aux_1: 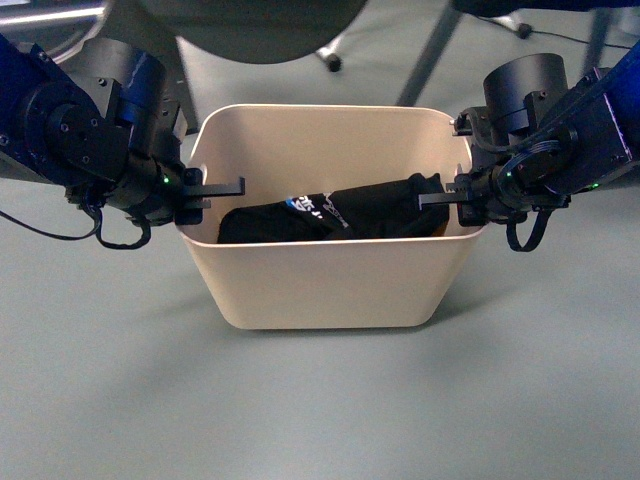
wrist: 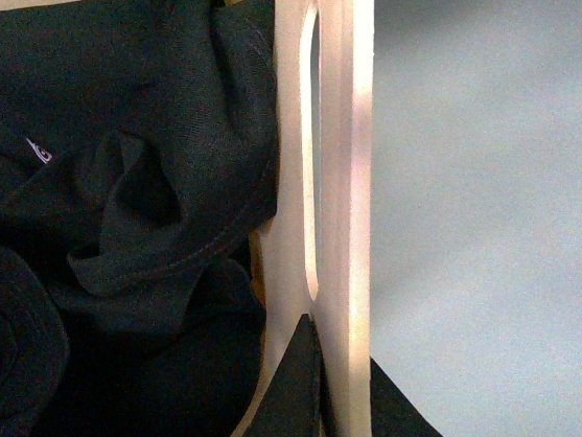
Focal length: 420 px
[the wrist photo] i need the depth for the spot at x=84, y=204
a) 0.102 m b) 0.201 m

b)

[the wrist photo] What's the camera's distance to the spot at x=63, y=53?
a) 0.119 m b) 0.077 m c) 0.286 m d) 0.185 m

d)

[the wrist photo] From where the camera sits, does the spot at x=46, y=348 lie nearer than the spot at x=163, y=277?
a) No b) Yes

a)

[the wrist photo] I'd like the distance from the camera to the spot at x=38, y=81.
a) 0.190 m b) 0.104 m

a)

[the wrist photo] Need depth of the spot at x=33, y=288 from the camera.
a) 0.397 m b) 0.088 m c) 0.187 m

c)

